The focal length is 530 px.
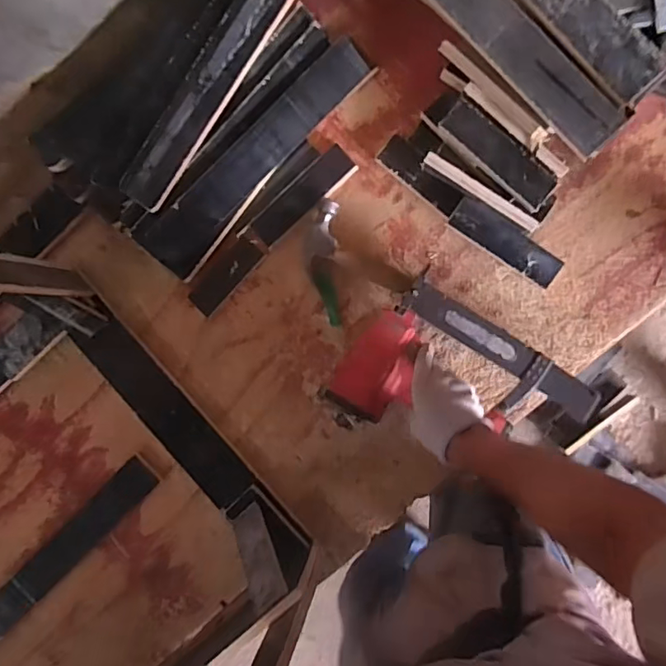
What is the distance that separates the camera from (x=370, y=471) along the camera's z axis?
2.676ft

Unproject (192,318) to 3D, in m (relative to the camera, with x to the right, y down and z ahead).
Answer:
(-0.221, -0.023, 0.836)

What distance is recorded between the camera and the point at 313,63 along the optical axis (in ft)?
2.460

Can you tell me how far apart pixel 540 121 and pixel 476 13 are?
0.156 metres

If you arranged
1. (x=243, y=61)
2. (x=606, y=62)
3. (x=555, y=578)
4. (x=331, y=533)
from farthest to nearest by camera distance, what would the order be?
(x=331, y=533), (x=243, y=61), (x=606, y=62), (x=555, y=578)

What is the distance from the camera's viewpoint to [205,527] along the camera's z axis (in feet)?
2.791

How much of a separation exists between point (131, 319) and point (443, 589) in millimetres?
615

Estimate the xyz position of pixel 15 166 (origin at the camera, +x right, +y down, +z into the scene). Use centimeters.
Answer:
(-52.3, -27.5, 87.7)

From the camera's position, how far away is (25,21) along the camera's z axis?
69.2 cm

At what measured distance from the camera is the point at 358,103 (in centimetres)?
79.9

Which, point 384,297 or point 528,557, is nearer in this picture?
point 528,557

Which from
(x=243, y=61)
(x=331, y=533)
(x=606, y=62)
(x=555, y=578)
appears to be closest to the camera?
(x=555, y=578)

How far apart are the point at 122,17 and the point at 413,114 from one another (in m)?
0.464

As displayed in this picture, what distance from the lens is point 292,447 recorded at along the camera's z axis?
2.705ft

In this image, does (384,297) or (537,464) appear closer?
(537,464)

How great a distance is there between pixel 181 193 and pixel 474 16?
45.3cm

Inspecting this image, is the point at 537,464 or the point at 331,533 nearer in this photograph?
the point at 537,464

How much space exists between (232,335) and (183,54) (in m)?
0.404

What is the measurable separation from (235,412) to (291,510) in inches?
6.85

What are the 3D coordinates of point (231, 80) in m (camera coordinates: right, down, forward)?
(-0.142, -0.353, 0.745)

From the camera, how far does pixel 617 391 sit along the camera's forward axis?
1360 millimetres

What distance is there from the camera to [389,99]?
79.8cm

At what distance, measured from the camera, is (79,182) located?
0.816m
